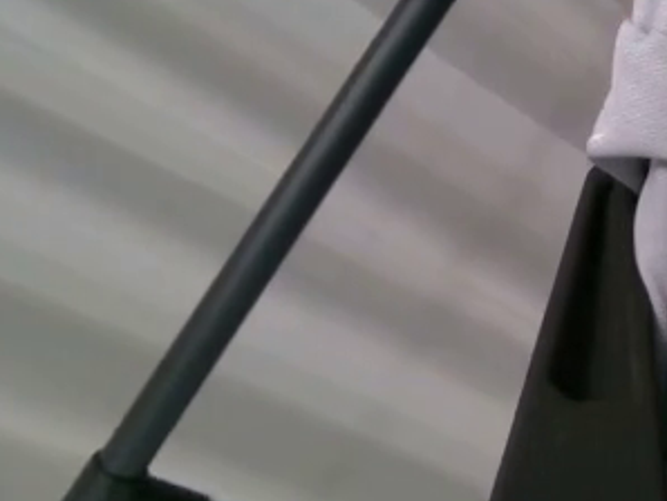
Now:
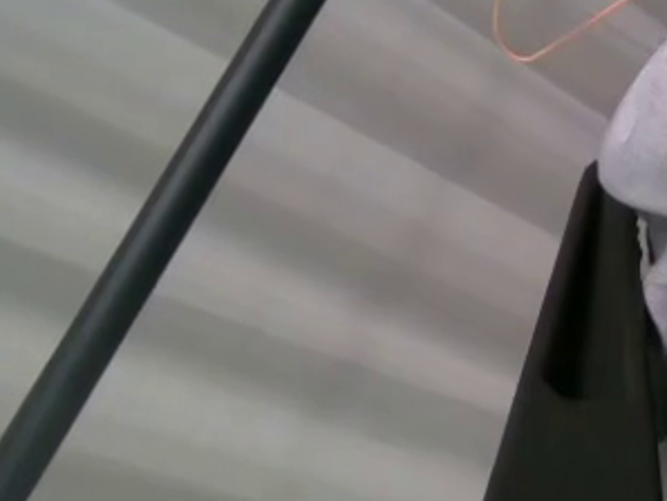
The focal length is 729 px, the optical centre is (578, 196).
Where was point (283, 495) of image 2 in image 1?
[379, 424]
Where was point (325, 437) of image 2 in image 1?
[422, 374]
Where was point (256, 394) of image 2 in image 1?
[361, 326]
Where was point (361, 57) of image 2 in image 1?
[482, 7]
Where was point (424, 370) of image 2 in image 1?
[518, 319]
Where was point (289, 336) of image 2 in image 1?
[396, 274]
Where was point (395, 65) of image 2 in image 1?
[514, 18]
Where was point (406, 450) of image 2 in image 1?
[495, 395]
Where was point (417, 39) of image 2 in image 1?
out of view
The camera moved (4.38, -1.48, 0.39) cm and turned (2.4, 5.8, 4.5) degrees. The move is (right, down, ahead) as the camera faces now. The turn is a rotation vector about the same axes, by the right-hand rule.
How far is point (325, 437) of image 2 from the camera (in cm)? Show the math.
Same point in image 1: (422, 374)
Lens distortion: small
Corrected for the turn = (422, 374) rotated by (-2.4, -5.8, -4.5) degrees = (357, 427)
Shift in x = 357 - 325 = 32 px
Pixels from centre = 357 - 578 = -221 px
Depth = (focal length * move right - pixels from centre * move ahead) / shift = (729 * 4.38 - (-221) * 0.39) / 32 = (3193.02 - (-86.19)) / 32 = 3279.21 / 32 = 102.5 cm
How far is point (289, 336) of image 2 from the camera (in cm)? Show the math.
Same point in image 1: (396, 274)
Lens distortion: small
Corrected for the turn = (396, 274) rotated by (-2.4, -5.8, -4.5) degrees = (322, 326)
Shift in x = 322 - 289 = 33 px
Pixels from centre = 322 - 578 = -256 px
Depth = (focal length * move right - pixels from centre * move ahead) / shift = (729 * 4.38 - (-256) * 0.39) / 33 = (3193.02 - (-99.84)) / 33 = 3292.86 / 33 = 99.8 cm
